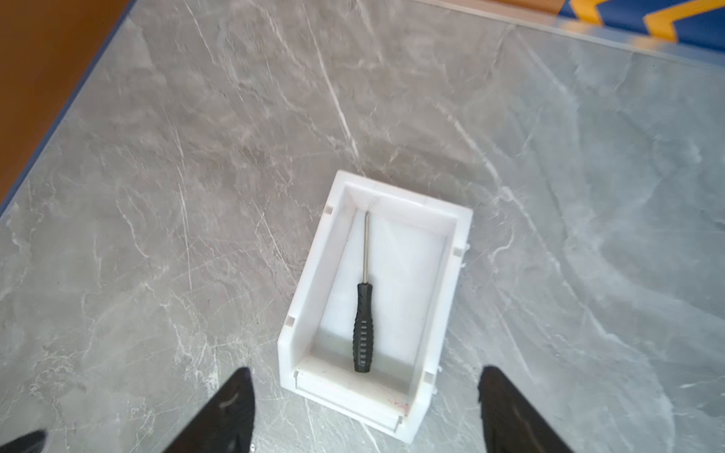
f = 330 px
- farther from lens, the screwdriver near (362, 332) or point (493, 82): point (493, 82)
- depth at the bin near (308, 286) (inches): 11
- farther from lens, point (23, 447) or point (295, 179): point (295, 179)
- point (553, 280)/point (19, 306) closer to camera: point (553, 280)
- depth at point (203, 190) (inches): 16
